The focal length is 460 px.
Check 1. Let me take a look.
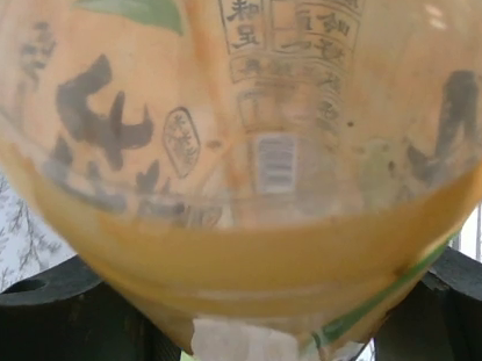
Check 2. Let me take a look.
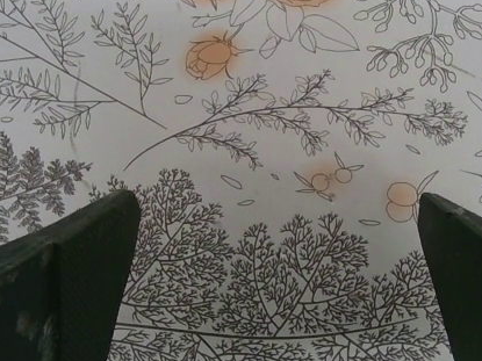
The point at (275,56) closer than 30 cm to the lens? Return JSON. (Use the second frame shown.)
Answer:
{"result": true}
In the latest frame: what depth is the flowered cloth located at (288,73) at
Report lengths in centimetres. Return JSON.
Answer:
{"result_cm": 18}
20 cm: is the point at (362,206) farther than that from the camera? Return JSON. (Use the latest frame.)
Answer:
{"result": false}
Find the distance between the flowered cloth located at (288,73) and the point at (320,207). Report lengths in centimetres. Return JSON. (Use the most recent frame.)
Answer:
{"result_cm": 5}
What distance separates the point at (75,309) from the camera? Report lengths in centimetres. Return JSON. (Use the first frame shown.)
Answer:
{"result_cm": 7}
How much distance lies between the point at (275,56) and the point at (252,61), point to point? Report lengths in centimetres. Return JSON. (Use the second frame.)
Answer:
{"result_cm": 1}
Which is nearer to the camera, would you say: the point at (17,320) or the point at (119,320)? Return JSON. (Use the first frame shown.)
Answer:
{"result": "point at (17,320)"}
